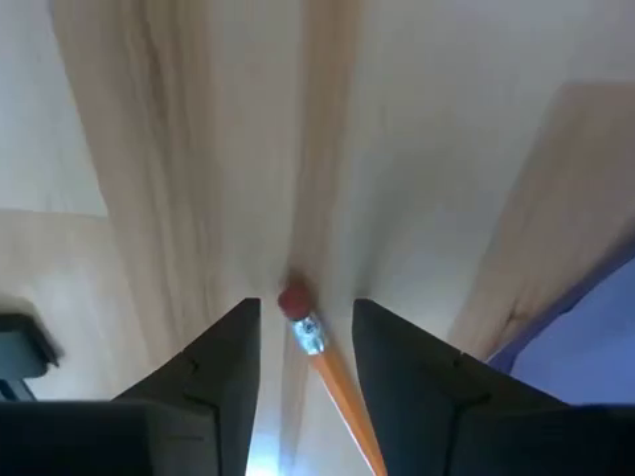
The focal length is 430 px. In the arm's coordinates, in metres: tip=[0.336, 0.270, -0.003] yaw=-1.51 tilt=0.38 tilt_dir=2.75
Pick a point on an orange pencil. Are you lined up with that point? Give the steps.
Orange pencil: pixel (296, 298)
Spot straight below the gripper: (308, 313)
Gap right in the image ~ -0.003 m
Gap up in the image ~ 0.003 m
Image right, in the arm's axes = (cos(yaw), sin(yaw)) = (cos(-1.51), sin(-1.51)) = (0.061, -0.998)
Image up, in the arm's axes = (-sin(yaw), cos(yaw)) = (0.998, 0.061)
Move = gap right * image right + gap up * image up = -0.003 * (0.061, -0.998) + 0.003 * (0.998, 0.061) = (0.003, 0.003) m
Target = tip + move = (0.336, 0.270) + (0.003, 0.003) = (0.339, 0.273) m
Distance to move = sqrt(0.003**2 + 0.003**2) = 0.004 m
Lined up (within 0.02 m)? 0.004 < 0.02, so yes
